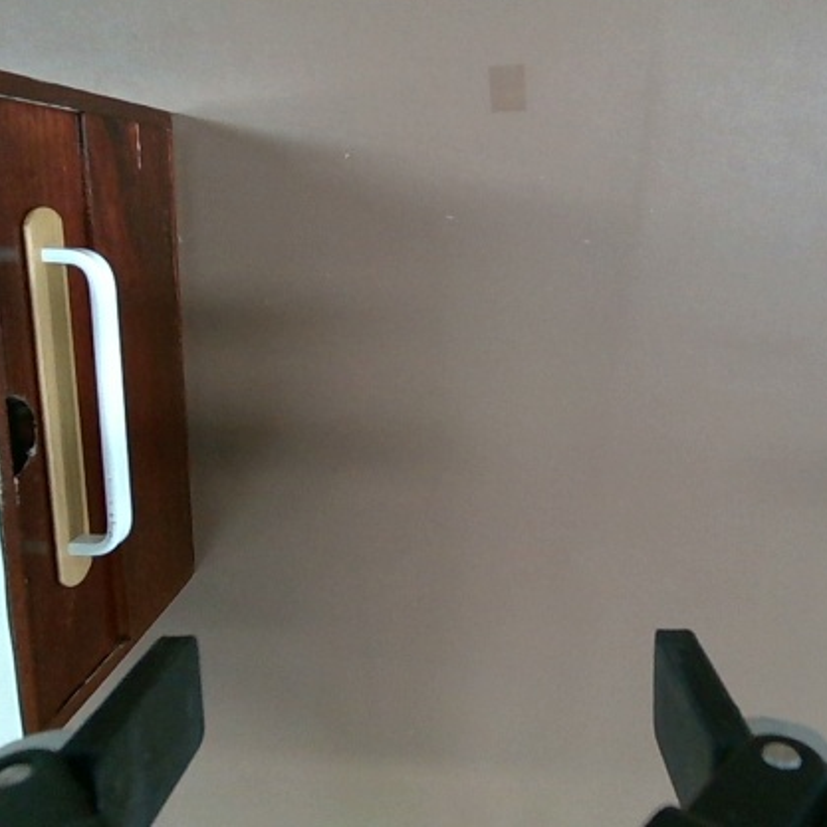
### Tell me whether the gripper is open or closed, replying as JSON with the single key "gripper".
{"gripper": "open"}

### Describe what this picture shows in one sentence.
A dark reddish-brown wooden piece of furniture with a white handle on a gold-coloured backing plate stands at the left against a plain greyish-beige surface, with two black gripper fingers at the bottom corners.

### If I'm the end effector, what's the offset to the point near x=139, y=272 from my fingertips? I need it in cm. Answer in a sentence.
Using the gripper's own axes, the move from the fingertips to the point near x=139, y=272 is 20.5 centimetres to the left, 5.4 centimetres up and 34.5 centimetres forward.

